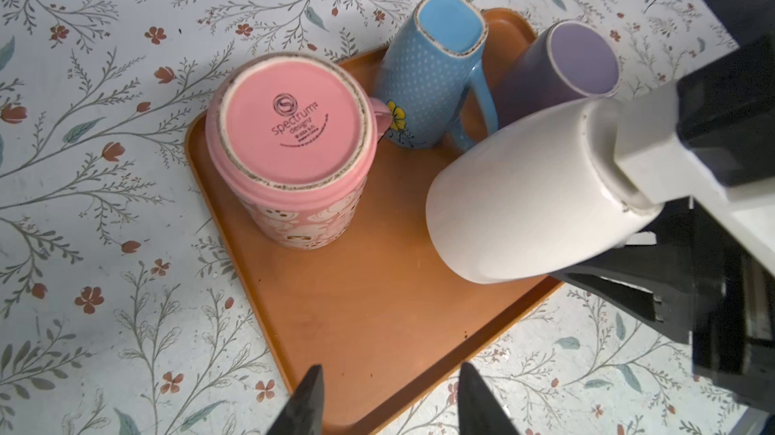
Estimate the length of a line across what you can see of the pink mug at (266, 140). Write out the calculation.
Real span ≈ 8.2 cm
Opposite edges: (205, 119), (367, 176)
Apparent span = sqrt((367 - 205)^2 + (176 - 119)^2) = 172 px
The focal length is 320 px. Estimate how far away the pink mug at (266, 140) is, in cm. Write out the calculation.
Depth = focal length * real span / apparent span = 320 * 8.2 / 172 = 15.3 cm
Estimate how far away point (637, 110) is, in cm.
12.1
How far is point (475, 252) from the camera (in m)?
0.172
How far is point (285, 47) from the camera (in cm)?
30.7
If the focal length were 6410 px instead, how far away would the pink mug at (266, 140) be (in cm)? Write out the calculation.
Depth = focal length * real span / apparent span = 6410 * 8.2 / 172 = 305.6 cm
